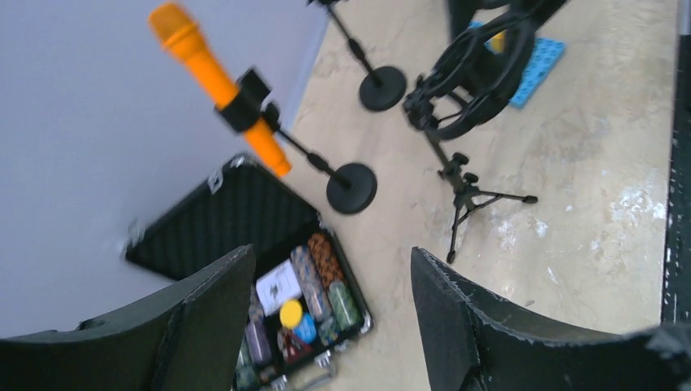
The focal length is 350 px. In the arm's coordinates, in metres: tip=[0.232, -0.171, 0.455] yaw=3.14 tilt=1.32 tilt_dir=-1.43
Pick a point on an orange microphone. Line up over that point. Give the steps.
Orange microphone: at (173, 24)
Spot straight below the gripper: (499, 330)
Gap right in the picture ≈ -0.210 m
Gap up in the picture ≈ 0.284 m
Picture right, in the arm's axes = (cos(yaw), sin(yaw)) = (cos(3.14), sin(3.14)) = (-1.000, 0.002)
Picture up, in the arm's axes = (-sin(yaw), cos(yaw)) = (-0.002, -1.000)
Move = gap right · picture right + gap up · picture up = -0.210 · (-1.000, 0.002) + 0.284 · (-0.002, -1.000) = (0.209, -0.284) m
New position = tip + move = (0.232, -0.171) + (0.209, -0.284) = (0.441, -0.455) m
Length of the move = √(0.209² + (-0.284)²) = 0.353 m
Lined up before the move (within 0.02 m)? 0.353 ≥ 0.02, so no
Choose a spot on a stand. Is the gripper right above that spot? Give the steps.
Stand: at (466, 191)
Spot straight below the gripper: (499, 330)
Gap right in the picture ≈ 0.002 m
Gap up in the picture ≈ 0.176 m
Picture right, in the arm's axes = (cos(yaw), sin(yaw)) = (cos(3.14), sin(3.14)) = (-1.000, 0.002)
Picture up, in the arm's axes = (-sin(yaw), cos(yaw)) = (-0.002, -1.000)
Move = gap right · picture right + gap up · picture up = 0.002 · (-1.000, 0.002) + 0.176 · (-0.002, -1.000) = (-0.002, -0.176) m
New position = tip + move = (0.232, -0.171) + (-0.002, -0.176) = (0.230, -0.347) m
Length of the move = √((-0.002)² + (-0.176)²) = 0.176 m
Lined up (within 0.02 m)? 0.176 ≥ 0.02, so no
